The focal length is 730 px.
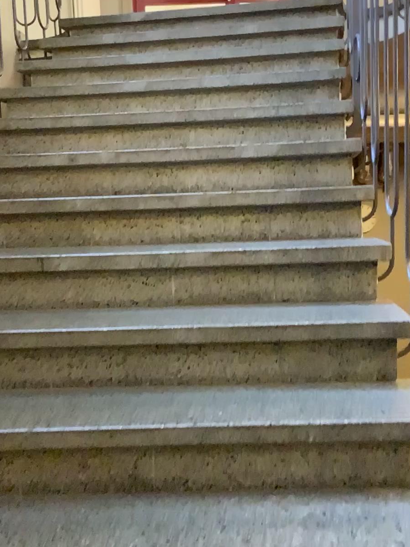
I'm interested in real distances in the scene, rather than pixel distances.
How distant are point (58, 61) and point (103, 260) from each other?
1862 millimetres

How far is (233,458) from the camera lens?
1611mm

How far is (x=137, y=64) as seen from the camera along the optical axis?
3.62 metres

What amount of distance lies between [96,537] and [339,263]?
3.57ft

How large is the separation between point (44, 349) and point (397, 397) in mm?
926

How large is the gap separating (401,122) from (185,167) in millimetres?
932

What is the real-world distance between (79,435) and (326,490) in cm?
56

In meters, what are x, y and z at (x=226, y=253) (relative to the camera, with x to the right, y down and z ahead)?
(0.06, -0.06, 2.16)

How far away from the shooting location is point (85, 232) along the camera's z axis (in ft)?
8.14

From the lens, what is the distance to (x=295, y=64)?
11.3 ft

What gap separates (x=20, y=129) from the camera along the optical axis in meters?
3.07

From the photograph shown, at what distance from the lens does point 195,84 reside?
3350 mm

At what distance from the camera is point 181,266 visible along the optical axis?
2.20 meters

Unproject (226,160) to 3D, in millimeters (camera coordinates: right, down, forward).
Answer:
(79, -417, 2701)

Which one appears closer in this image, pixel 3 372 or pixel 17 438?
pixel 17 438

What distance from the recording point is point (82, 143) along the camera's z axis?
290 cm

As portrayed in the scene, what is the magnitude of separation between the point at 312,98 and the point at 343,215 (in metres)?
0.94

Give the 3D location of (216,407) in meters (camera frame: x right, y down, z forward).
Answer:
(0.03, 0.31, 1.70)

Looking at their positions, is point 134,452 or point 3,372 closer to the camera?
point 134,452

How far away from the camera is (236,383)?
72.8 inches
